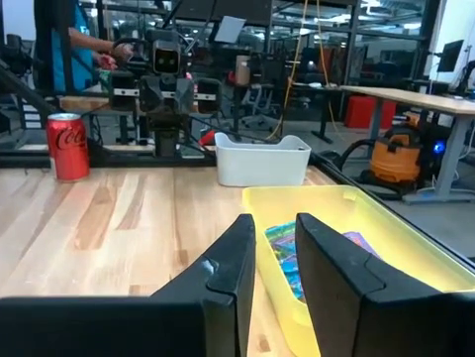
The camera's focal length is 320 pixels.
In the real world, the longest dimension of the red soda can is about 12.6 cm.
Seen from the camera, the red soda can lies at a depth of 57.3 cm.
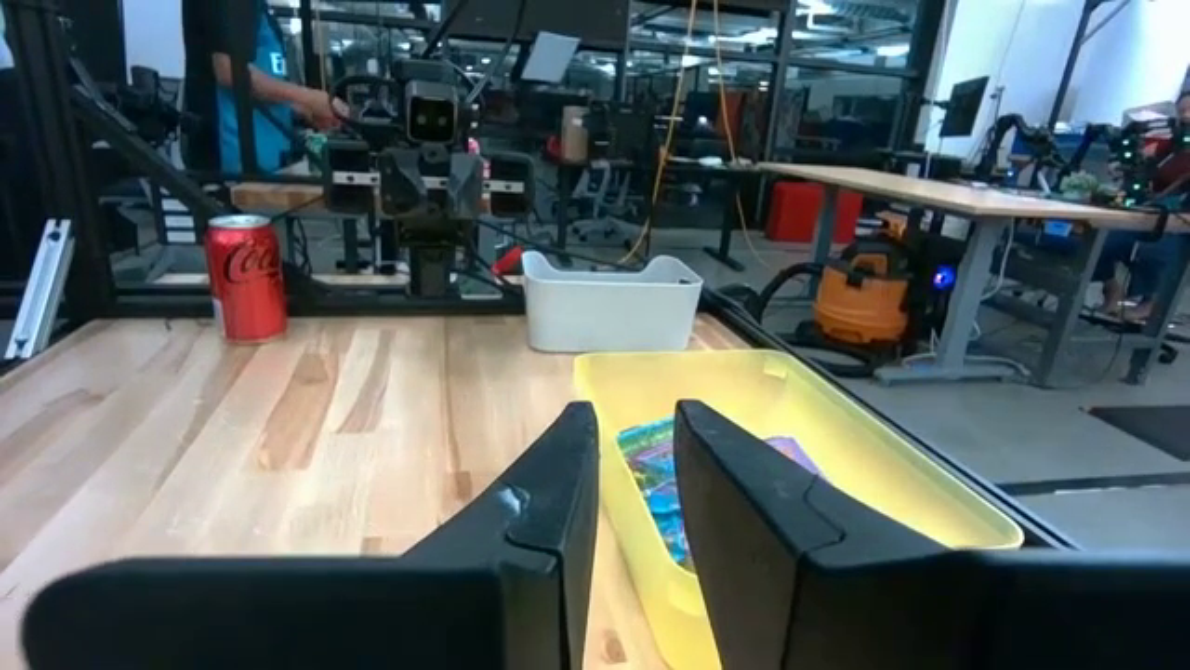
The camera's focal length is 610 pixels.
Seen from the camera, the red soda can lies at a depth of 57.4 cm.
